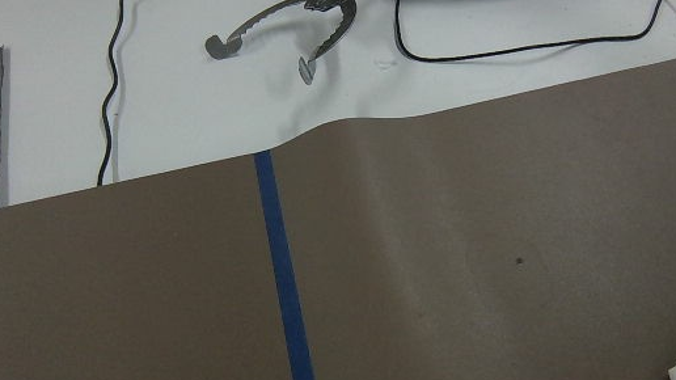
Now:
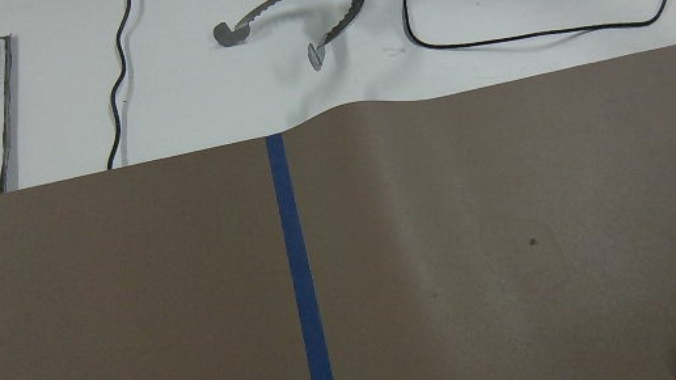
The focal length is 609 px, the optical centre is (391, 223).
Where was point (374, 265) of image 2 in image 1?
[360, 284]
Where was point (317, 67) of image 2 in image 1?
[308, 81]
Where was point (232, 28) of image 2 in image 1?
[224, 40]
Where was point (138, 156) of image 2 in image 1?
[128, 171]
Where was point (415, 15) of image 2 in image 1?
[407, 27]
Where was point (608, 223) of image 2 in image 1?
[594, 242]
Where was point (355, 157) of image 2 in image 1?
[343, 175]
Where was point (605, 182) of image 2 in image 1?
[592, 201]
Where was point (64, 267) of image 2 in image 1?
[52, 286]
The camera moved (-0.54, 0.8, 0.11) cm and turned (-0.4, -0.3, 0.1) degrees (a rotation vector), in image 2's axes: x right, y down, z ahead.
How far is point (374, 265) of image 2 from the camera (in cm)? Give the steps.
In image 1: (360, 284)
Lens distortion: small
Corrected for the turn = (360, 284) rotated by (0.4, 0.3, -0.1) degrees = (363, 280)
Disparity in y = 280 − 265 = 15 px
Pixels from centre = 280 − 223 = 57 px
Depth = (focal length × move down − pixels from centre × move ahead) / disparity = (609 × 0.8 − 57 × 0.11) / 15 = (487.2 − 6.27) / 15 = 480.93 / 15 = 32.1 cm
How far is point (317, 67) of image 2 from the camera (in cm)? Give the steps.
In image 1: (308, 81)
Lens distortion: small
Corrected for the turn = (308, 81) rotated by (0.4, 0.3, -0.1) degrees = (311, 77)
Disparity in y = 77 − 67 = 10 px
Pixels from centre = 77 − 223 = -146 px
Depth = (focal length × move down − pixels from centre × move ahead) / disparity = (609 × 0.8 − (-146) × 0.11) / 10 = (487.2 − (-16.06)) / 10 = 503.26 / 10 = 50.3 cm
